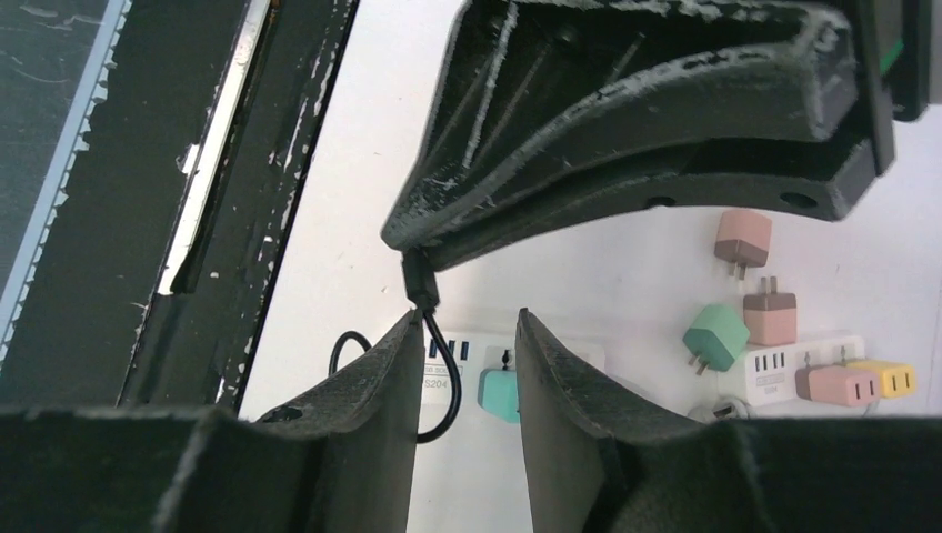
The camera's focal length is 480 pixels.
width across the adapter at x=718, y=332 ... 5 centimetres
the plug at x=770, y=308 range from camera ... 43 centimetres
